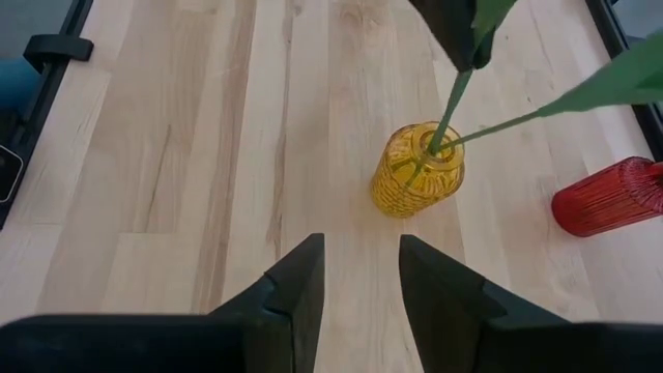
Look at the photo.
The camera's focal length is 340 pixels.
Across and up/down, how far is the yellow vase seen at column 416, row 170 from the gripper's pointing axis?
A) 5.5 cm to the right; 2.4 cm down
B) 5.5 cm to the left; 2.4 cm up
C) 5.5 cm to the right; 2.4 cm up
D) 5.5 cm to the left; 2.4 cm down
A)

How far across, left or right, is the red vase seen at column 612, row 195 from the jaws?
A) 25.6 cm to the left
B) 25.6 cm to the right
B)

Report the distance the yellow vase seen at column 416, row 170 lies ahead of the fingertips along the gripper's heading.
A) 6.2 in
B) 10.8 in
A)

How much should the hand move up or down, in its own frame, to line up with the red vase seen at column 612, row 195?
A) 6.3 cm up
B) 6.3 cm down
B)

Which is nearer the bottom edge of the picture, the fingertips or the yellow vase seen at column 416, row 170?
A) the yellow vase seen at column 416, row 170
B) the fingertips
B)

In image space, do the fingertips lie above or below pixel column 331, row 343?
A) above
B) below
A)

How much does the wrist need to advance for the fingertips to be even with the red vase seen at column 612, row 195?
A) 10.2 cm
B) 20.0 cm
B)

